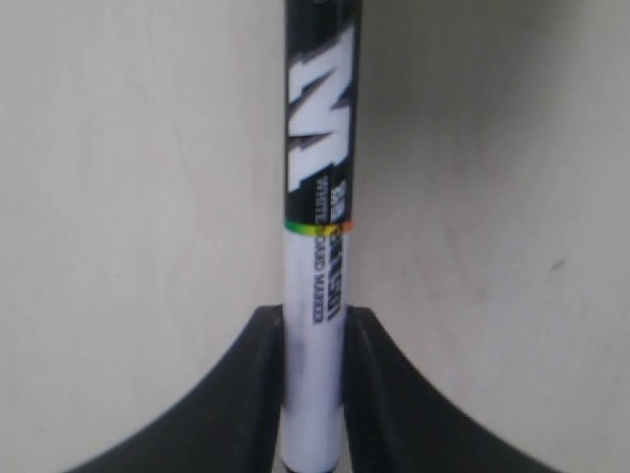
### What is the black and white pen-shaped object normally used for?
writing on a whiteboard

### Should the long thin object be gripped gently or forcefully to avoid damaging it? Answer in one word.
gently

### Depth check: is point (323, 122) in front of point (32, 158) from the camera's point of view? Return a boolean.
true

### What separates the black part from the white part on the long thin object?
a thin rainbow-coloured band

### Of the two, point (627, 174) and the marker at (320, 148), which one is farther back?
point (627, 174)

